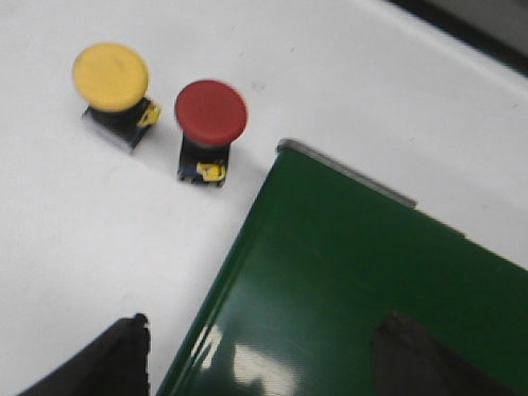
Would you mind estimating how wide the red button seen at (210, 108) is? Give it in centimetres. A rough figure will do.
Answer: 4 cm
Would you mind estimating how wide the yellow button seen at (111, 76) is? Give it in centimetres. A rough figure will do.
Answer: 4 cm
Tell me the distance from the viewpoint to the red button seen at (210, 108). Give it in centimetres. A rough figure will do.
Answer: 27 cm
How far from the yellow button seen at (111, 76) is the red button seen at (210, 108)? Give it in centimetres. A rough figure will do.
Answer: 5 cm
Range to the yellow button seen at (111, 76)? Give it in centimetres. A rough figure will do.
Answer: 27 cm
